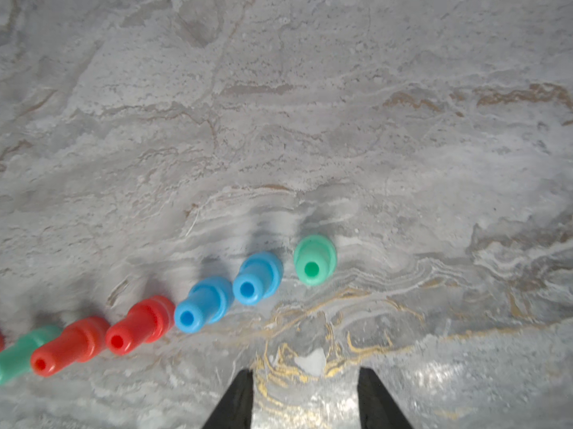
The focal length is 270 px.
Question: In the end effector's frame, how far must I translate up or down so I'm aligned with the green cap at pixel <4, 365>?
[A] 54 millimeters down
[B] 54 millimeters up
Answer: A

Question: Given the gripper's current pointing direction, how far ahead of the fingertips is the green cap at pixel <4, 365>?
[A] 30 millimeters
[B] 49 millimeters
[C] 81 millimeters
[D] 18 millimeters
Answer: B

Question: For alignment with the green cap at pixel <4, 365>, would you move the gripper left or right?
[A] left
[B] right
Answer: A

